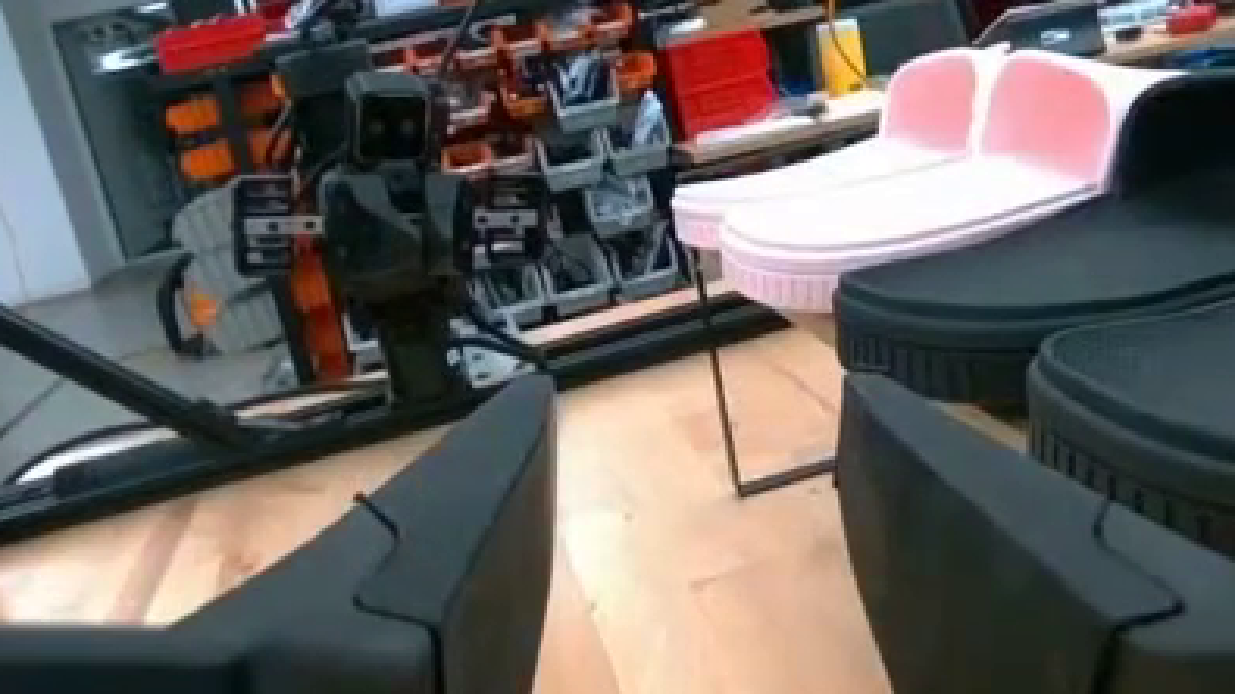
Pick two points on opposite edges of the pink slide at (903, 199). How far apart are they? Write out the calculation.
True size ≈ 16.2 cm
Opposite edges: (737, 283), (1159, 72)
Size in the image = √((1159 − 737)² + (283 − 72)²) = 472 px
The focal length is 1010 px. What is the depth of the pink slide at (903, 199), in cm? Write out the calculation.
Distance from the camera = focal length × true size ÷ size in the image = 1010 × 16.2 ÷ 472 = 34.7 cm
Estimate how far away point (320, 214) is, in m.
0.570
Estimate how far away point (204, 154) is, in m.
2.770
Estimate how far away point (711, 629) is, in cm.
44.9
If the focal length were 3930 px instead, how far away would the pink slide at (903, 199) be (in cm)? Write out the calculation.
Distance from the camera = focal length × true size ÷ size in the image = 3930 × 16.2 ÷ 472 = 134.9 cm
